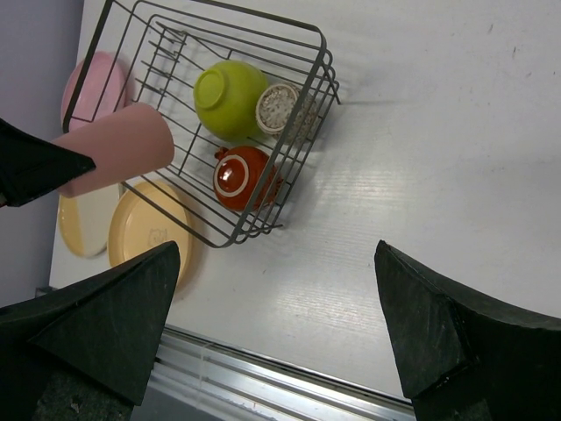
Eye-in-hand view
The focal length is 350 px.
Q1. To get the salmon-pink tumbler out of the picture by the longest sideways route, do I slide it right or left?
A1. right

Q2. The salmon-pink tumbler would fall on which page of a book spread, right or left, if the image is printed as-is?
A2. left

